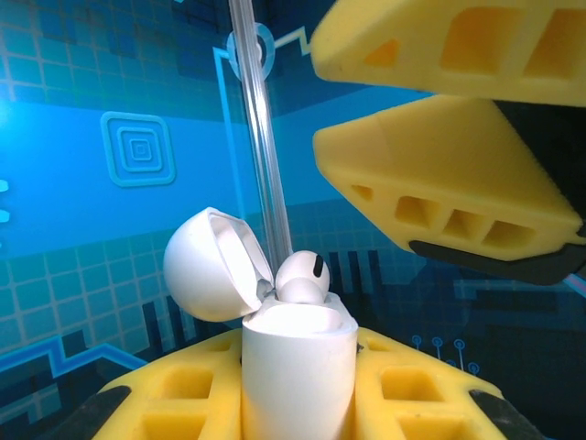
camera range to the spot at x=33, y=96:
45 cm
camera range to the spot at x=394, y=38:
6 cm
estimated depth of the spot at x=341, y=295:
73 cm
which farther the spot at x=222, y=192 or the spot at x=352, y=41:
the spot at x=222, y=192
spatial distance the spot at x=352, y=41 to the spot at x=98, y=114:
56 cm
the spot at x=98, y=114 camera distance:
52 cm
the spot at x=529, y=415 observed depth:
56 cm
